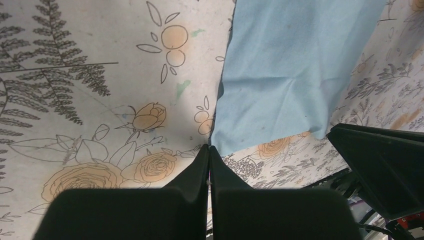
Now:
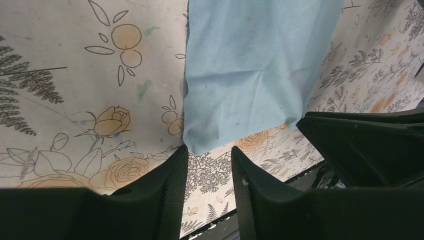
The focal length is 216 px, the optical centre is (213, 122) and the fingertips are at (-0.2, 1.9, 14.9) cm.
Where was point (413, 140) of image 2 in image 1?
out of view
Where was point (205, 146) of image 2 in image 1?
[230, 148]
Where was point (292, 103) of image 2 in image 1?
[319, 112]
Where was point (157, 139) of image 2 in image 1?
[187, 137]
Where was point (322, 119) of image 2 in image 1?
[354, 132]
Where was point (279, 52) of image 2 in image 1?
[314, 61]
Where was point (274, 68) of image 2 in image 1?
[307, 76]
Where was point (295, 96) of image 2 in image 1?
[322, 106]
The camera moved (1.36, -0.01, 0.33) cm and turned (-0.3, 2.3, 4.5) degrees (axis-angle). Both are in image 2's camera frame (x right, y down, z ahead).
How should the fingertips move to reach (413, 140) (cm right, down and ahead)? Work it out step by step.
Match in image 1: out of view, so can't triangulate
Estimated depth: about 14.8 cm
Right of the camera: about 13.9 cm
Down from the camera: about 1.3 cm
Offset = (right, down, depth) - fingertips = (13.9, 1.3, 14.8) - (-0.2, 1.9, 14.9) = (14.1, -0.6, -0.1) cm
If I closed now, would that point be between the fingertips? no
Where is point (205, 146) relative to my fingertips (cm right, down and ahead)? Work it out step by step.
Match in image 1: (230, 148)
Lens distortion: small
With the camera's turn undone = (230, 148) rotated by (0.3, -2.3, -4.5) degrees = (223, 146)
Disparity in x = 223 - 205 = 18 px
Pixels from centre = 223 - 213 = 10 px
Depth = (focal length * move right - pixels from centre * move ahead) / disparity = (216 * 1.36 - 10 * 0.33) / 18 = (293.76 - 3.3) / 18 = 290.46 / 18 = 16.1 cm
Right of the camera = (x - centre x) * depth / focal length = (205 - 213) * 16.1 / 216 = -0.6 cm
Down from the camera = (y - centre y) * depth / focal length = (146 - 122) * 16.1 / 216 = 1.8 cm
Offset = (right, down, depth) - fingertips = (-0.6, 1.8, 16.1) - (-0.2, 1.9, 14.9) = (-0.4, -0.1, 1.2) cm
If I closed now, would that point be between the fingertips? maybe
